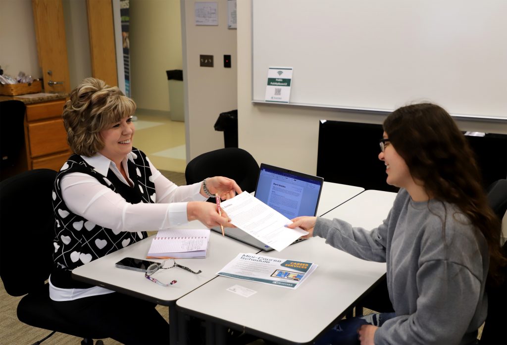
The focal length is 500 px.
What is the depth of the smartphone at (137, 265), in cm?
179.7
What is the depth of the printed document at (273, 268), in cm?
174.9
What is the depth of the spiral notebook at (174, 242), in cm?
195.7
